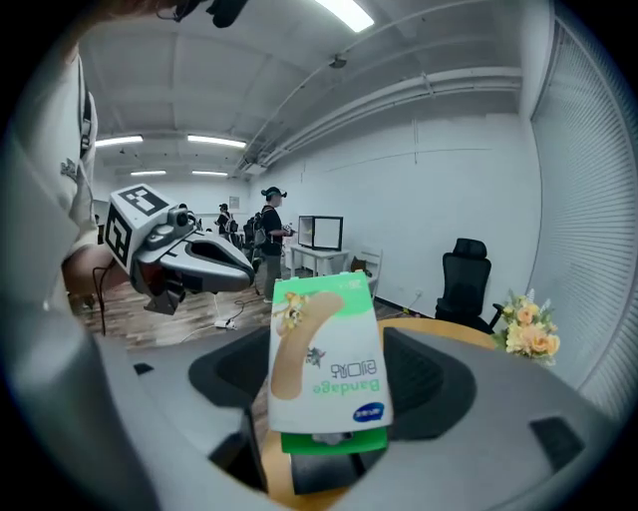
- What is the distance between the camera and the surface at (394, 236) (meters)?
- approx. 1.981 m
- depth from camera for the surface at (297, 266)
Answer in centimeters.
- approx. 362.6 cm
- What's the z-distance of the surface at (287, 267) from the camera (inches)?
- approx. 143.6 in
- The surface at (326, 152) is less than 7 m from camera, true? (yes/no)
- yes
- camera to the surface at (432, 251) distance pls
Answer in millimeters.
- approx. 1628 mm
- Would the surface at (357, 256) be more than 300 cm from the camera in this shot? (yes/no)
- no
